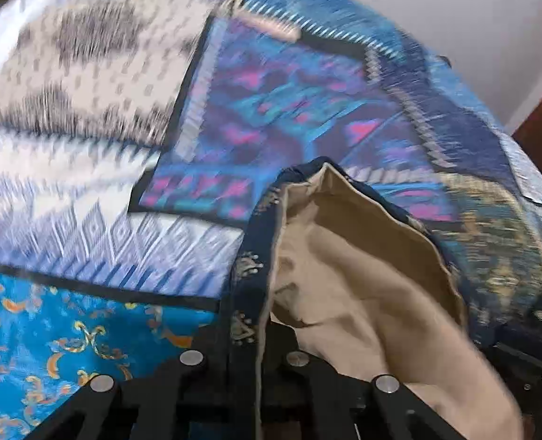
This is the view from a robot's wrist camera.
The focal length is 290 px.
From where the picture was taken, the spot at pixel (75, 380) is about 11.2 cm away.
The spot at pixel (101, 81) is at a depth of 19.4 cm.
As far as I can tell, the spot at pixel (171, 198) is 15.4 cm from the camera.
The segment joining the spot at pixel (171, 198) and the spot at pixel (173, 379) has a length of 10.9 cm.
In this image, the depth of the spot at pixel (180, 62) is roughly 23.3 cm.
Between the spot at pixel (113, 42) and the spot at pixel (173, 379), the one closer to the camera is the spot at pixel (173, 379).
